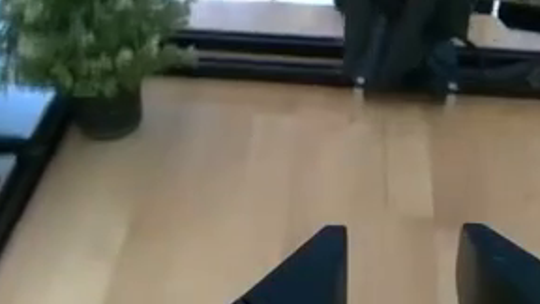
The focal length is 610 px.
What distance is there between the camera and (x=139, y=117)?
2.233 feet

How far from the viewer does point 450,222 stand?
570 mm

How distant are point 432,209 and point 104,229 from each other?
0.310m

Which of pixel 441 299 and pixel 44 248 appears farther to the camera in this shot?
pixel 44 248

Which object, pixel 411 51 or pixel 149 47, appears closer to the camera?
pixel 411 51

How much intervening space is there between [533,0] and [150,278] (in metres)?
0.382

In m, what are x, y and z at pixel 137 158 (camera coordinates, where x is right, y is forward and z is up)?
(-0.133, 0.646, -0.007)

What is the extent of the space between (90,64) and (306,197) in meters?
0.230

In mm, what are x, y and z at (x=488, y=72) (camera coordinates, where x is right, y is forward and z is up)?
(259, 691, 94)

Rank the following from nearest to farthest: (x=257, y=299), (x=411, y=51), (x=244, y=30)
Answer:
(x=257, y=299), (x=411, y=51), (x=244, y=30)

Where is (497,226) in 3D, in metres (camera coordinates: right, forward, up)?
(0.220, 0.563, -0.072)

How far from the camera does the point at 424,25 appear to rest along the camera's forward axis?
335 millimetres

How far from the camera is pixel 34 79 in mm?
541

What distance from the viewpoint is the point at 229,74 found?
73.2 cm

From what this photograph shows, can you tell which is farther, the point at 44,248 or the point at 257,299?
the point at 44,248

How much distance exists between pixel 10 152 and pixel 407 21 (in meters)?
0.442

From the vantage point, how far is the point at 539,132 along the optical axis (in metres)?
0.652

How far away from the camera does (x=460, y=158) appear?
2.062 feet

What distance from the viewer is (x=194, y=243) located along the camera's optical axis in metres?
0.568

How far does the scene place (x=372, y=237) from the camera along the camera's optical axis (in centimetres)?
56.2

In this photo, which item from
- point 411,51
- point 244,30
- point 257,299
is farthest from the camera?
point 244,30

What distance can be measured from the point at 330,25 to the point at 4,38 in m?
0.391

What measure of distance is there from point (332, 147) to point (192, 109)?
0.547ft
